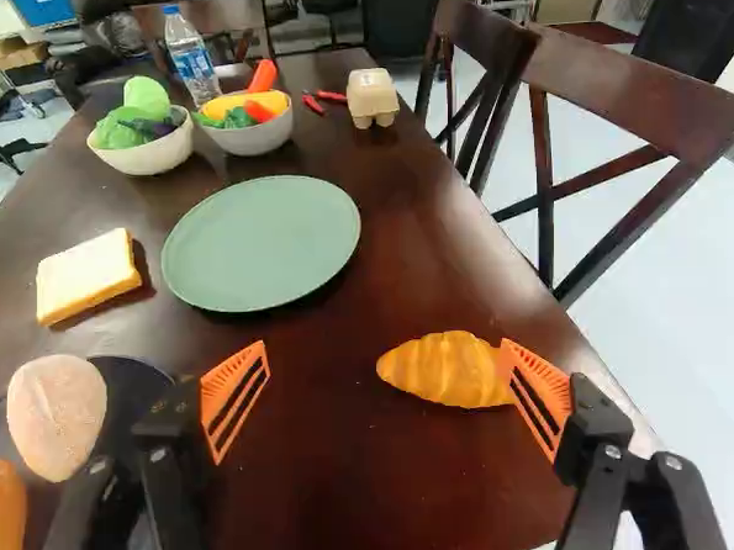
Q1. nearer the camera? the point at <501, 322> or the point at <348, 40>
A1. The point at <501, 322>.

Q2. Which is further off, the point at <363, 88> or the point at <463, 350>?
A2. The point at <363, 88>.

Q3. In this picture, how far from the camera is the point at <63, 168>? Measure in inches.
A3. Approx. 22.1 inches.

Q4. Report the depth value at the point at <464, 165>. Measure in inches.
A4. Approx. 27.3 inches.

Q5. So is the point at <149, 172> further from the camera than 10 inches, would you say?
A5. Yep.

